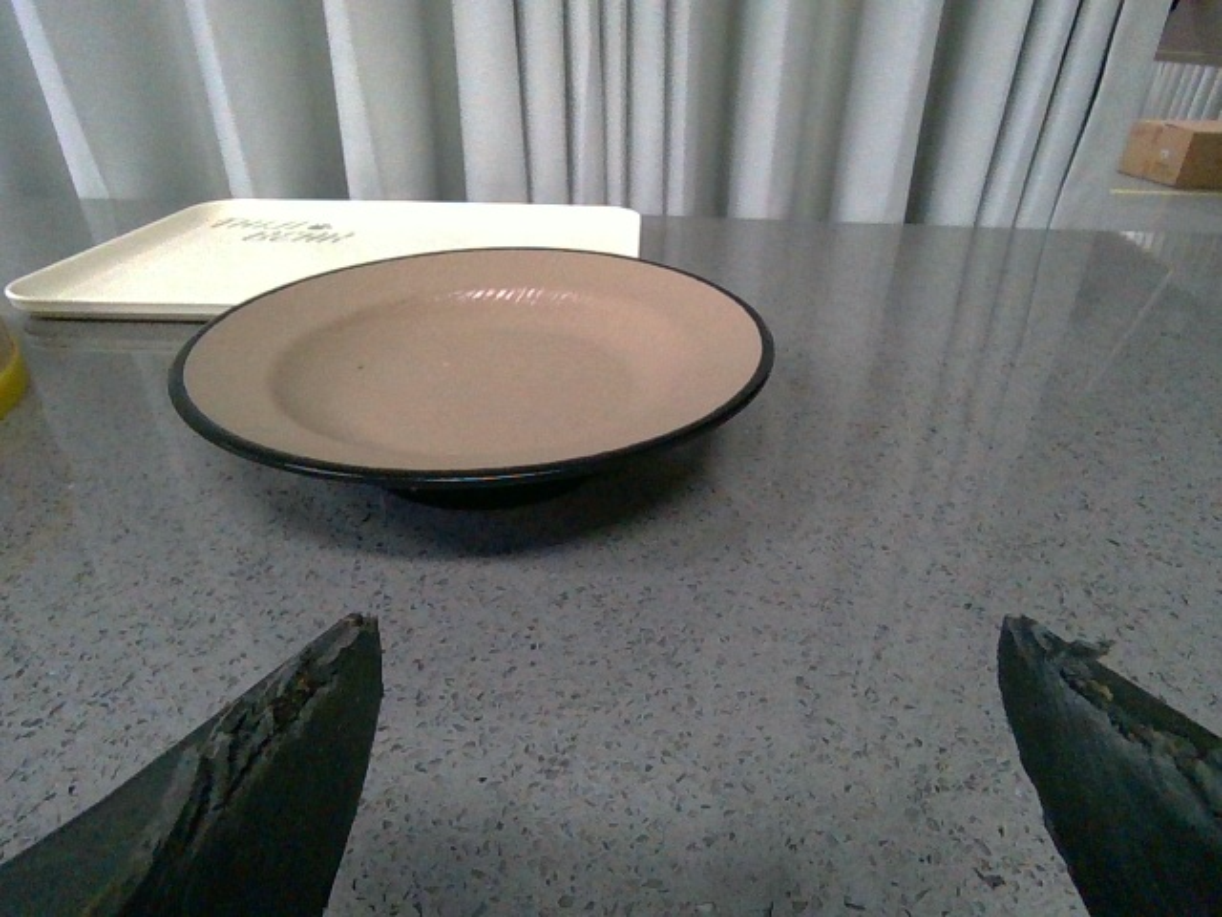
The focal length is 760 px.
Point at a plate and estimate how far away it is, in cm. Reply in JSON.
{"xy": [443, 373], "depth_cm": 34.2}
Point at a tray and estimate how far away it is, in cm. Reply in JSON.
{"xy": [205, 258], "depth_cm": 55.3}
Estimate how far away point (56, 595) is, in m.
0.237
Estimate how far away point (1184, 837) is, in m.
0.070
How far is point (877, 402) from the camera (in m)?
0.363
